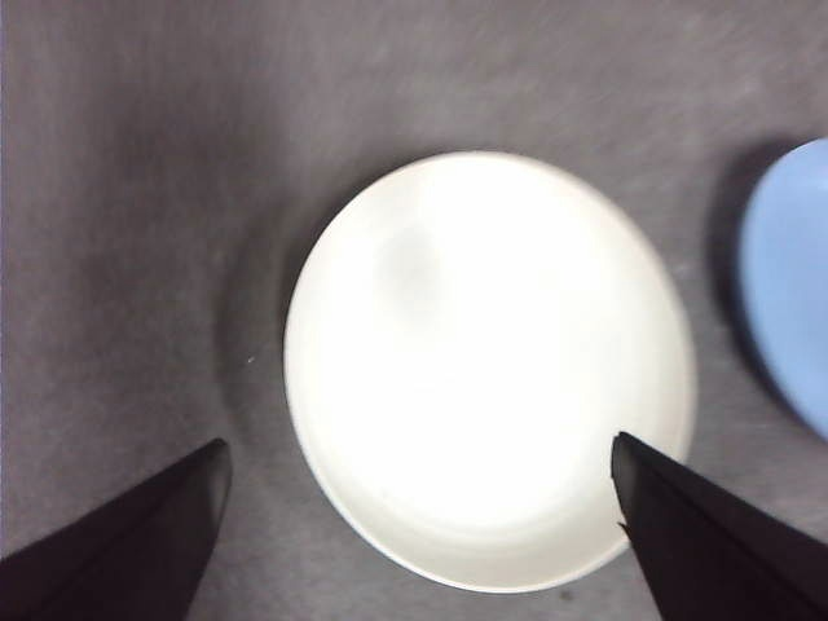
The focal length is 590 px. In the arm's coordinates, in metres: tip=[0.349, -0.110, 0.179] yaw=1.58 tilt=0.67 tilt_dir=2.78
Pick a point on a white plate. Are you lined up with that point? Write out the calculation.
White plate: at (487, 322)
Going straight down, the gripper lands at: (338, 462)
Gap right in the image ≈ 0.077 m
Gap up in the image ≈ 0.069 m
Image right, in the arm's axes = (cos(yaw), sin(yaw)) = (cos(1.58), sin(1.58)) = (-0.009, 1.000)
Image up, in the arm's axes = (-sin(yaw), cos(yaw)) = (-1.000, -0.009)
Move = gap right × image right + gap up × image up = 0.077 × (-0.009, 1.000) + 0.069 × (-1.000, -0.009) = (-0.070, 0.076) m
New position = tip + move = (0.349, -0.110) + (-0.070, 0.076) = (0.279, -0.034) m
Distance to move = √((-0.070)² + 0.076²) = 0.103 m
Lined up (within 0.02 m)? 0.103 ≥ 0.02, so no
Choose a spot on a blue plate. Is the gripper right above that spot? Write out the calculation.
Blue plate: at (783, 245)
Going straight down, the gripper lands at: (338, 462)
Gap right in the image ≈ 0.273 m
Gap up in the image ≈ 0.129 m
Image right, in the arm's axes = (cos(yaw), sin(yaw)) = (cos(1.58), sin(1.58)) = (-0.009, 1.000)
Image up, in the arm's axes = (-sin(yaw), cos(yaw)) = (-1.000, -0.009)
Move = gap right × image right + gap up × image up = 0.273 × (-0.009, 1.000) + 0.129 × (-1.000, -0.009) = (-0.131, 0.272) m
New position = tip + move = (0.349, -0.110) + (-0.131, 0.272) = (0.218, 0.162) m
Distance to move = √((-0.131)² + 0.272²) = 0.302 m
Lined up (within 0.02 m)? 0.302 ≥ 0.02, so no
